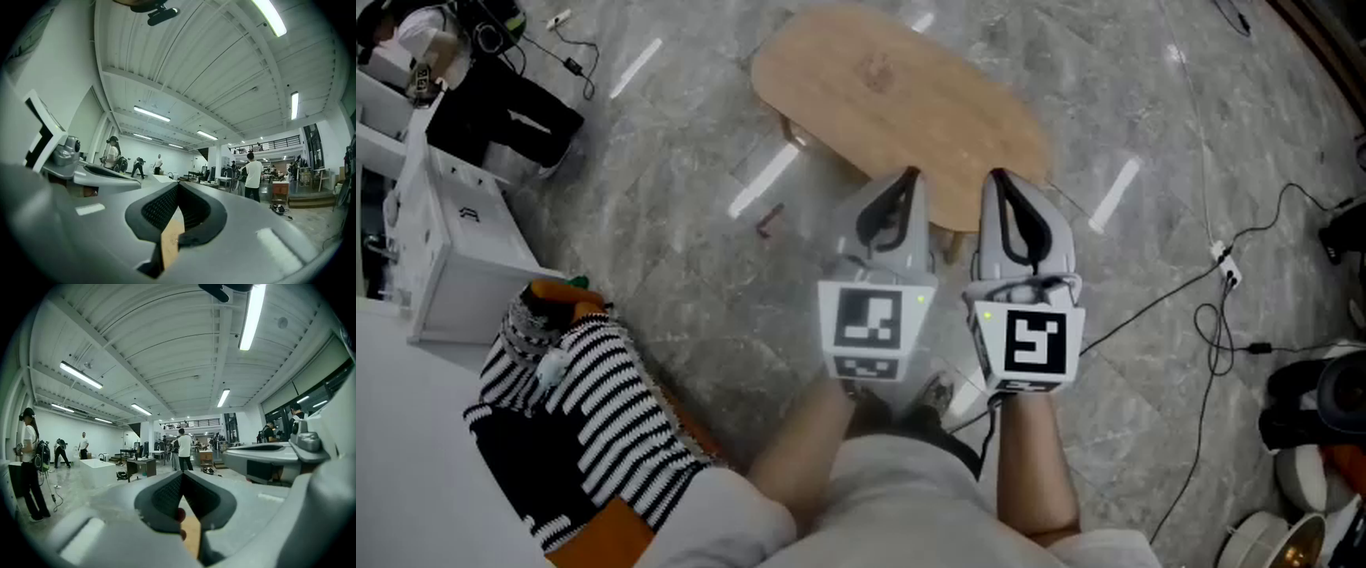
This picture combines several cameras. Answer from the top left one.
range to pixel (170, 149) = 5.62 m
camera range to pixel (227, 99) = 1.72 m
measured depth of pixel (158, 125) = 3.35 m
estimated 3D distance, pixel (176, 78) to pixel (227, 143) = 3.75 m
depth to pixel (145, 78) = 1.46 m
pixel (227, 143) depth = 3.91 m
